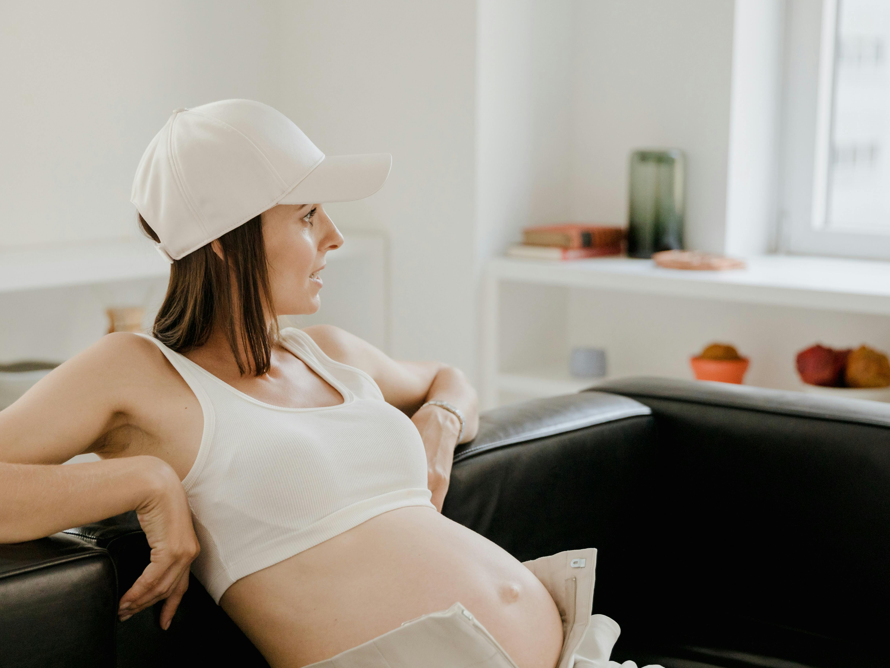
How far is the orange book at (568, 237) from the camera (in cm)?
321.7
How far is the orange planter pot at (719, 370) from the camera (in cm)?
294.7
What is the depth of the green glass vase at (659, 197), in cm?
320.7
